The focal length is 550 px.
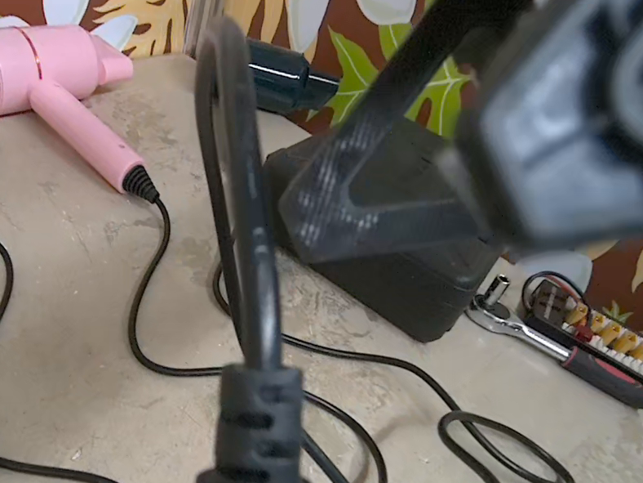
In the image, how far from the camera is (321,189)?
5.00 inches

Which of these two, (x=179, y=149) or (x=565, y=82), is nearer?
(x=565, y=82)

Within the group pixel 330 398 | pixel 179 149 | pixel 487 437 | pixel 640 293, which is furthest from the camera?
pixel 640 293

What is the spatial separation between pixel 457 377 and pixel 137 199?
0.292 metres

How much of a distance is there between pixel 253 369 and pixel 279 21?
75.1 cm

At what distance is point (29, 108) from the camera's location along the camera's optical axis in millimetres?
494

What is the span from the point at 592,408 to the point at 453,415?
0.143 meters

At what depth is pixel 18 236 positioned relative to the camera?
1.220 feet

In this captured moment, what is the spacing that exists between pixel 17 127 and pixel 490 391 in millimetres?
459

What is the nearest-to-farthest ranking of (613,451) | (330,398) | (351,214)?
(351,214)
(330,398)
(613,451)

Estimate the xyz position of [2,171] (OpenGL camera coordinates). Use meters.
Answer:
(-0.265, 0.056, -0.424)

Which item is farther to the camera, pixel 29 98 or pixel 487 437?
pixel 29 98

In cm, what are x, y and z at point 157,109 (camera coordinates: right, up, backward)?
(-18.4, 13.4, -60.4)

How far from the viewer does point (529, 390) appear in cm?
45.7

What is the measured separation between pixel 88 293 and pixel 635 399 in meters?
0.431

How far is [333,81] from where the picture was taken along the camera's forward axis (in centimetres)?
68.3

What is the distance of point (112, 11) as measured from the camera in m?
0.684

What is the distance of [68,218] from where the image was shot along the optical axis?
40.9cm

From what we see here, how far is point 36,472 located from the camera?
241 millimetres

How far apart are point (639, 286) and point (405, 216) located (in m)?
0.578

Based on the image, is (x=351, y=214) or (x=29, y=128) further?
(x=29, y=128)

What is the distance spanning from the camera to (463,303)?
0.429 meters

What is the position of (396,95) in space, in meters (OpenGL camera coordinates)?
(0.015, 0.029, -0.134)
